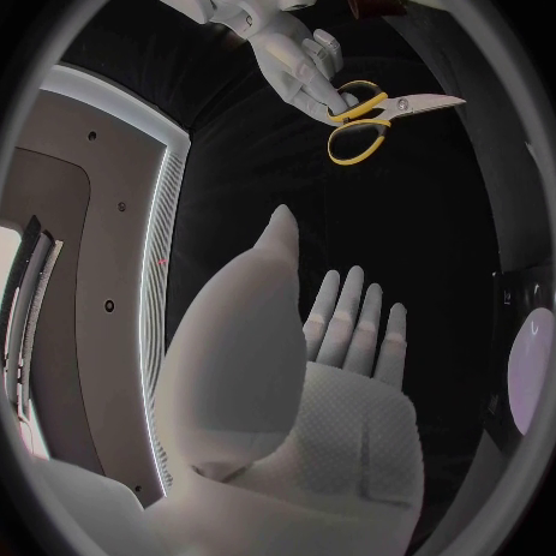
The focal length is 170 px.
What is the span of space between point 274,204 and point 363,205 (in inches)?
12.83

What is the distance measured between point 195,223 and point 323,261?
0.764m

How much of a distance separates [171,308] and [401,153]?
133.2 cm

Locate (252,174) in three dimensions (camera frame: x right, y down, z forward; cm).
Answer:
(-11.3, -37.3, 67.8)

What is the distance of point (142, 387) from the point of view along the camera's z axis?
0.827 metres

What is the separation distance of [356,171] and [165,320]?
4.242ft

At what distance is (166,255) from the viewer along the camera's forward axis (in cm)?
100.7

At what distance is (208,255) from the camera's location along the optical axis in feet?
2.527

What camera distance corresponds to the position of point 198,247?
2.692 ft

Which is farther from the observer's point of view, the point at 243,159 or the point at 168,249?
the point at 168,249

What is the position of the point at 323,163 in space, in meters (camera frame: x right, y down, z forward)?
(0.163, -0.325, 0.517)

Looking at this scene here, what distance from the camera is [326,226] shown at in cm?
50.1

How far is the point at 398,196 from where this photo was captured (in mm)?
388

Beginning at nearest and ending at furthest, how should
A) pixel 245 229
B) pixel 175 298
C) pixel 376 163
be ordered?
pixel 376 163 → pixel 245 229 → pixel 175 298

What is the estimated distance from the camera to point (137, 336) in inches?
33.33

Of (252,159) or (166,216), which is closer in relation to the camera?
(252,159)

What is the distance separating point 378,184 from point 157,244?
1.284m

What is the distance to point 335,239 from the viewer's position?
0.482 meters

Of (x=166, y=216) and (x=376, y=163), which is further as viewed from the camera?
(x=166, y=216)

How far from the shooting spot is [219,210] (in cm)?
76.7

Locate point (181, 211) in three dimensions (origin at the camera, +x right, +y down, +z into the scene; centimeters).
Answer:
(-67.0, -37.3, 99.3)

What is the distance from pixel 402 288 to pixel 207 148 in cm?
123.8

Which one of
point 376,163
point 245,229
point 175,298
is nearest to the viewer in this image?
point 376,163
